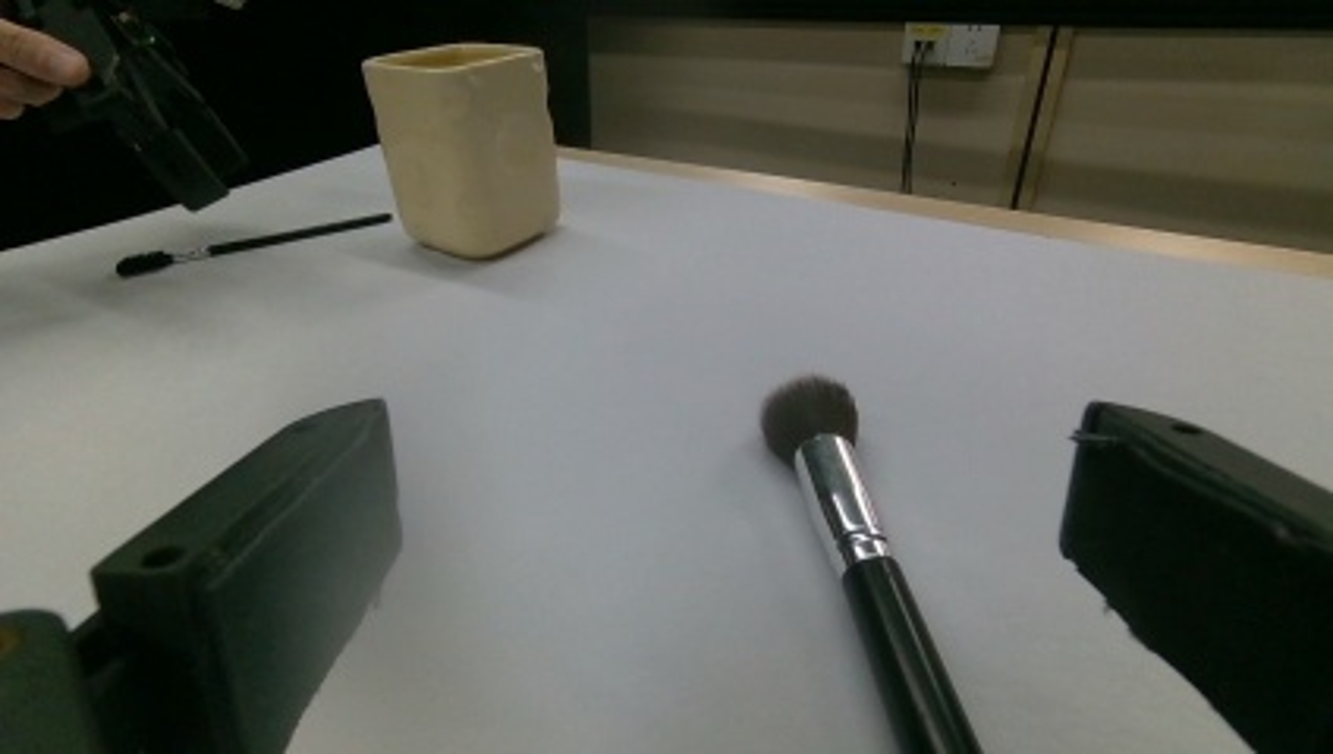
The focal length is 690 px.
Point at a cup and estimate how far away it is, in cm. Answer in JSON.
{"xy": [463, 130], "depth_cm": 36.5}
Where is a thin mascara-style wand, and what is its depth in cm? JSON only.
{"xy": [136, 265], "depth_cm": 42.3}
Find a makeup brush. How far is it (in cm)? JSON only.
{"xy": [806, 419], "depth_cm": 23.2}
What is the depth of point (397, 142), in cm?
38.7
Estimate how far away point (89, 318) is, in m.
0.371
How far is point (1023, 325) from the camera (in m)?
0.317
